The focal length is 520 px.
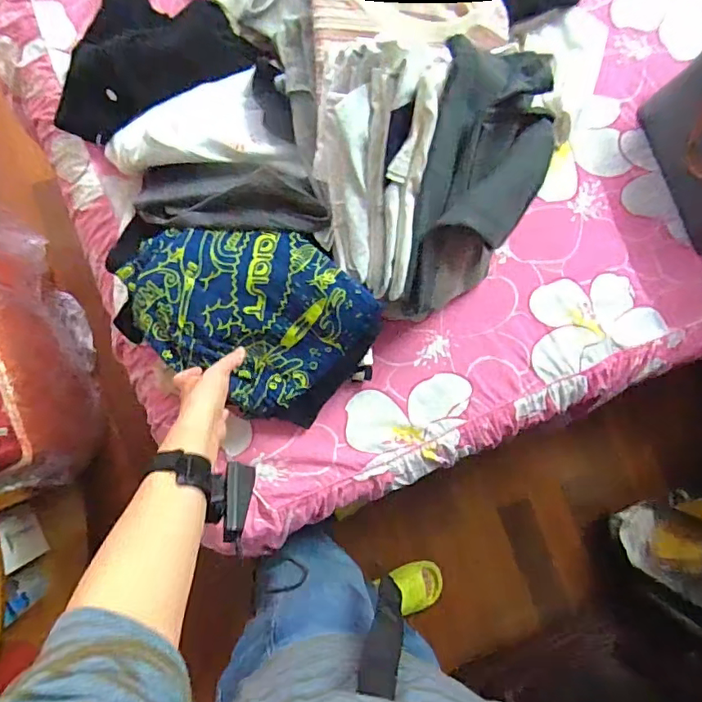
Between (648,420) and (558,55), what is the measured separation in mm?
952

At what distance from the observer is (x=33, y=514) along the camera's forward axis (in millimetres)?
1139

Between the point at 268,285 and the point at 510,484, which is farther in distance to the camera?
the point at 510,484

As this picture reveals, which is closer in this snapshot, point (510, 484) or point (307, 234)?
point (307, 234)

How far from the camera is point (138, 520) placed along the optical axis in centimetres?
41.5

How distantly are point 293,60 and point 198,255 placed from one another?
0.27 meters

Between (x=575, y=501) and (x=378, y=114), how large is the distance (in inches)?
49.52

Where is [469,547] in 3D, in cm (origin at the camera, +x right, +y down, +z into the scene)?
(30.8, 51.3, 135.2)

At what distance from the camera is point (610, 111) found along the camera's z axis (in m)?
0.83

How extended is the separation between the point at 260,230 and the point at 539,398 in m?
0.49

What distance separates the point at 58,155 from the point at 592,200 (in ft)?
2.72

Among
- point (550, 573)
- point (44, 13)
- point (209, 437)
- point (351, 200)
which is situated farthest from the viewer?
point (550, 573)

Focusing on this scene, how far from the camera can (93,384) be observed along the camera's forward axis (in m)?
1.26

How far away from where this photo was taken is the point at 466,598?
4.389 feet

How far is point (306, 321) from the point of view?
0.64 meters

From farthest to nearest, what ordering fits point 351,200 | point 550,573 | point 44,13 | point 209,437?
1. point 550,573
2. point 44,13
3. point 351,200
4. point 209,437

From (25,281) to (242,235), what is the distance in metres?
0.78

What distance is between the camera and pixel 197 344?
643mm

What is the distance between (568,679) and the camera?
1.29m

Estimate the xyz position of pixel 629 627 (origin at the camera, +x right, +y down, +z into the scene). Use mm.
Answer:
(721, 717, 1341)

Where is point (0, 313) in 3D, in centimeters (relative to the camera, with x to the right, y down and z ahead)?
(-68.1, -7.2, 100.6)

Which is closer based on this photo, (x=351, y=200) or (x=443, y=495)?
(x=351, y=200)

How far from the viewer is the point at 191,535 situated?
16.97 inches
